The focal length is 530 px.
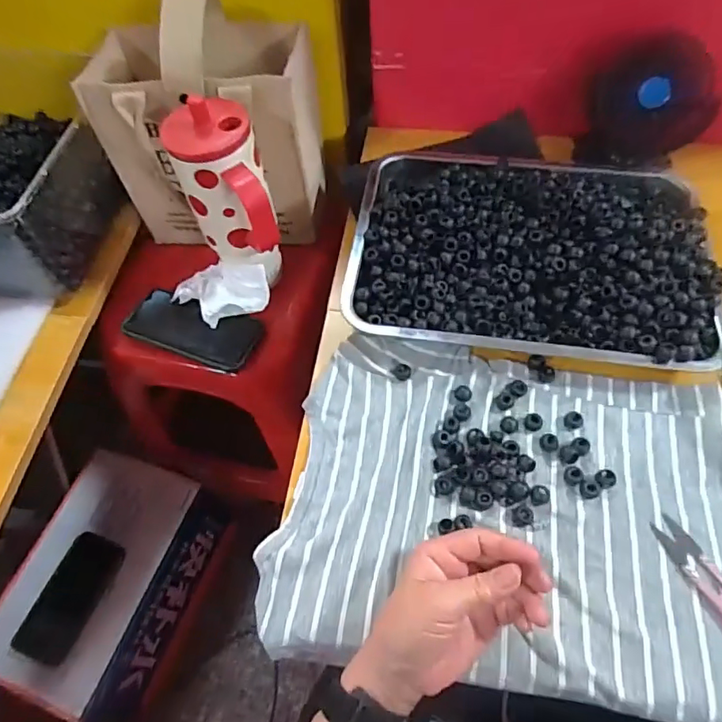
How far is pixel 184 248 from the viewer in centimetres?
76.7

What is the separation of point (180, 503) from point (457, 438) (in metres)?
0.512

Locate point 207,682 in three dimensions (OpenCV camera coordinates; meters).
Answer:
(-0.242, 0.507, 0.831)

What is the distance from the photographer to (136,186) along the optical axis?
25.31 inches

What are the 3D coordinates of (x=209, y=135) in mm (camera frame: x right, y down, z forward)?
(-142, -212, 497)

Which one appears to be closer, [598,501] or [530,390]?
[598,501]

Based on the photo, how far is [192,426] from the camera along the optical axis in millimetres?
849

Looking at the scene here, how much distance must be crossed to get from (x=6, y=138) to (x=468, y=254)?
0.610 m

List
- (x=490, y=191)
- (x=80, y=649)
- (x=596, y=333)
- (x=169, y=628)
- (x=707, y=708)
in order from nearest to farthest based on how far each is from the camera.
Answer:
(x=707, y=708)
(x=596, y=333)
(x=490, y=191)
(x=80, y=649)
(x=169, y=628)

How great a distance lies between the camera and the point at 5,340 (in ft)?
1.948

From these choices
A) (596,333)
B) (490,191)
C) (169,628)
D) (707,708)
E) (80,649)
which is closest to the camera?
(707,708)

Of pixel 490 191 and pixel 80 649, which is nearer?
pixel 490 191

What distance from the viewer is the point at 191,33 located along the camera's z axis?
50.6 centimetres

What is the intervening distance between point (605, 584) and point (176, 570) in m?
0.624

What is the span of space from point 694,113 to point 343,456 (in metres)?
0.496

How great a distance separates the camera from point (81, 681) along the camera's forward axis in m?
0.679

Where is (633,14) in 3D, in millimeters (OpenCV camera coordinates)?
(343, -435, 666)

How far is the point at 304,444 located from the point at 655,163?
0.518 metres

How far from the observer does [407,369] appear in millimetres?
498

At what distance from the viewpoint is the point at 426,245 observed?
1.726 feet

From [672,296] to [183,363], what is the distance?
0.528 meters

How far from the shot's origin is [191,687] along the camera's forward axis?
2.697ft
